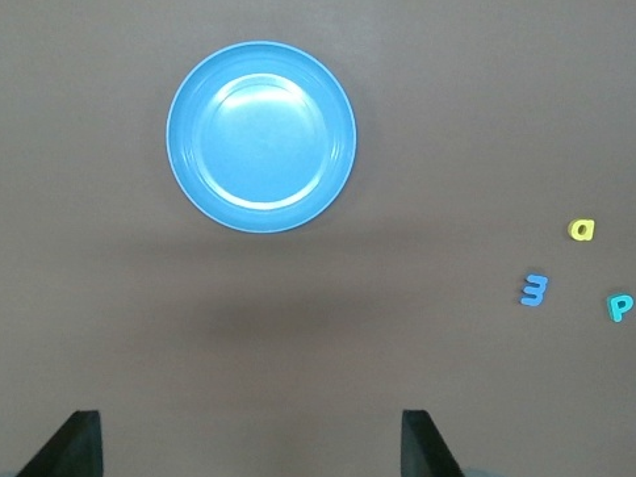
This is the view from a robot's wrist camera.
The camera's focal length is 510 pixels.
The range from the camera to pixel (256, 268) is 58 cm.
The range from the camera to pixel (343, 331) is 60 cm.
Pixel (510, 38) is at a depth of 54 cm.
The distance between the camera and pixel (189, 457) comes out to 62 cm.
The z-distance from the camera to pixel (178, 383) is 60 cm.
The depth at pixel (312, 172) is 55 cm.
